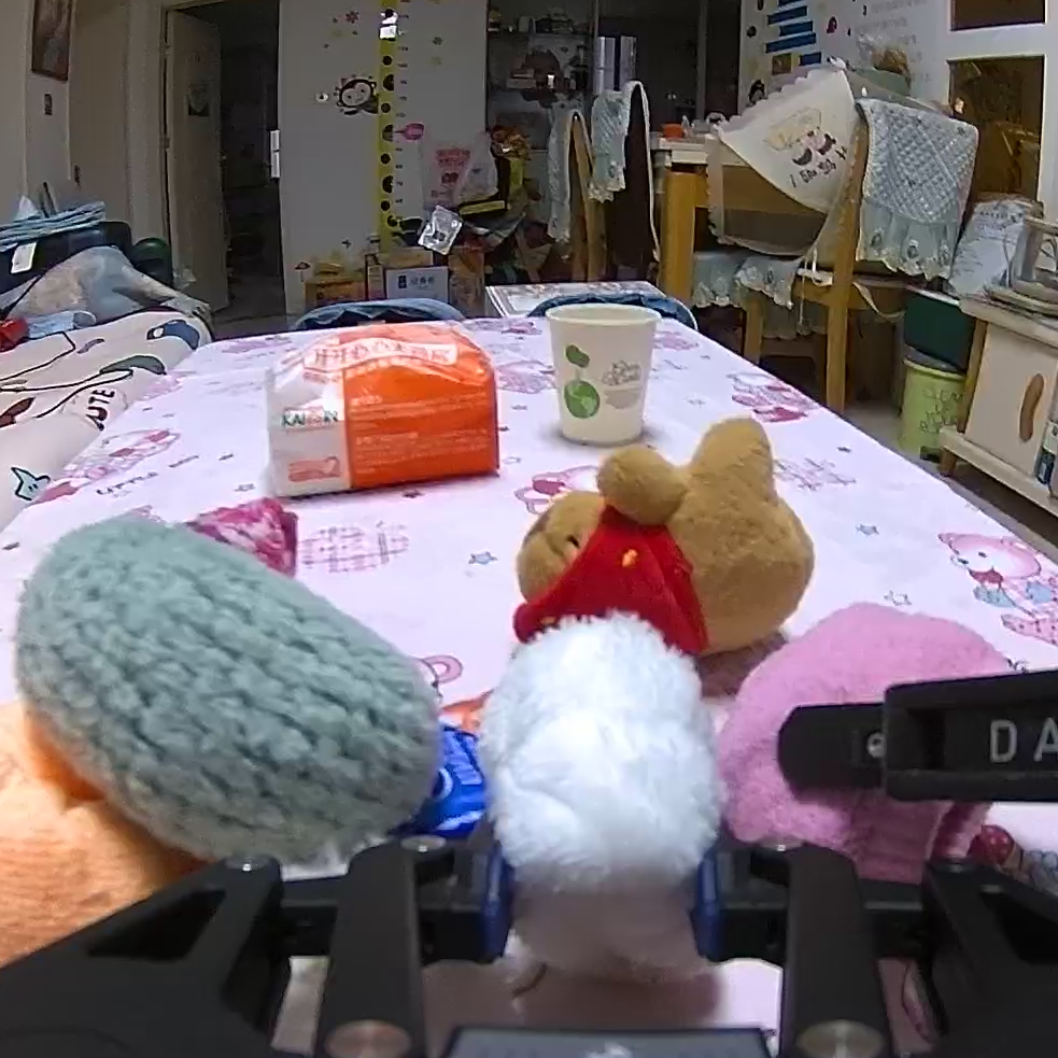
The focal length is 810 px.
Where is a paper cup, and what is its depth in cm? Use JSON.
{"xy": [602, 372], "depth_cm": 41.8}
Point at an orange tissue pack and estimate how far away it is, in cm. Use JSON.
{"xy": [386, 421], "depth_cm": 35.9}
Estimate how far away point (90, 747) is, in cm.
11.0
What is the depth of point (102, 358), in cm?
110.0
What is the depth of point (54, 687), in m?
0.11
